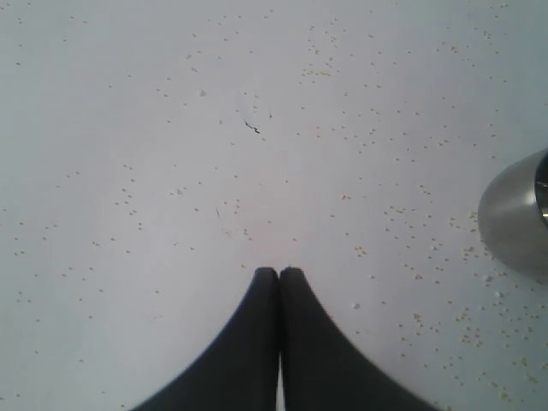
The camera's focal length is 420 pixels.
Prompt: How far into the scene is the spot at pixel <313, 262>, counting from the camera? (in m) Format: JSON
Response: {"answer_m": 0.289}

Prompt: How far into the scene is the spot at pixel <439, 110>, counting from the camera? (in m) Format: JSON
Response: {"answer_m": 0.317}

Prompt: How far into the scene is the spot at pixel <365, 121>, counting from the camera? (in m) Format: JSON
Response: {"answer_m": 0.317}

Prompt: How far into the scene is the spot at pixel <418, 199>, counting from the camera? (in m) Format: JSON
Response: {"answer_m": 0.299}

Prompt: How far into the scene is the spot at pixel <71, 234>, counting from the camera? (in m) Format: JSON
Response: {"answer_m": 0.300}

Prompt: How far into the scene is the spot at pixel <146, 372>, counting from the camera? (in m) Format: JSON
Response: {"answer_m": 0.274}

